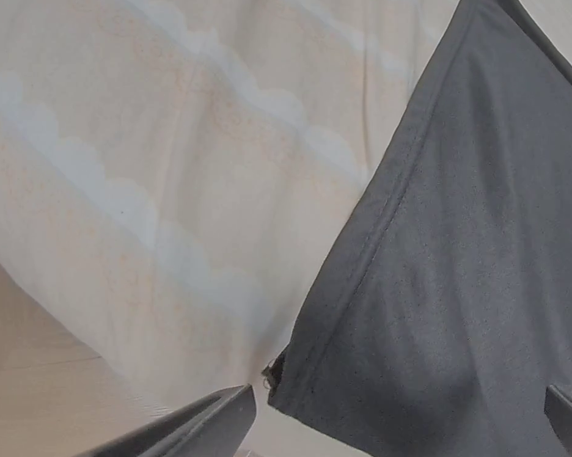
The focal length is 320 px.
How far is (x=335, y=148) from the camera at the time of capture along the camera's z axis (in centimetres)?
14.3

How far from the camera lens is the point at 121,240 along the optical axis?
0.382 feet

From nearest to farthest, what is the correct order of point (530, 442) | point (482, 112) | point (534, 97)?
point (530, 442) < point (482, 112) < point (534, 97)

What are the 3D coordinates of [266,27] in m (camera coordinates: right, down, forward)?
(-0.016, -0.104, 0.155)

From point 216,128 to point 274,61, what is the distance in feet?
0.161

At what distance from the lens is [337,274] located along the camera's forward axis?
0.400ft

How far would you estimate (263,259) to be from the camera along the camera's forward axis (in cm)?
12.2

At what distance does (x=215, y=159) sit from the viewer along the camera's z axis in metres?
0.128

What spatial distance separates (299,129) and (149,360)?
0.366ft

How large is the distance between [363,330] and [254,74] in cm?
12.3

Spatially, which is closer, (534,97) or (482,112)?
(482,112)

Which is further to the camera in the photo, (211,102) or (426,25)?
(426,25)

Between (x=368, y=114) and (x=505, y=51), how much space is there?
16.5cm

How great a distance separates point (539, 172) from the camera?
0.168 meters

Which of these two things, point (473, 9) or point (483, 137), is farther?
point (473, 9)

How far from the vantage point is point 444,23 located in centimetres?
20.2

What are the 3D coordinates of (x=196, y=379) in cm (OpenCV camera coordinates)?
(-3.5, 5.4, 11.3)

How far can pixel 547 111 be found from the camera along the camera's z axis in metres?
0.190

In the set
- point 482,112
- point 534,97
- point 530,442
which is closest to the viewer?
point 530,442

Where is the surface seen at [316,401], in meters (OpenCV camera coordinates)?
(0.008, 0.064, 0.110)

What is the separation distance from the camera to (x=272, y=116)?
0.140 metres

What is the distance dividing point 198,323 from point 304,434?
0.190 ft
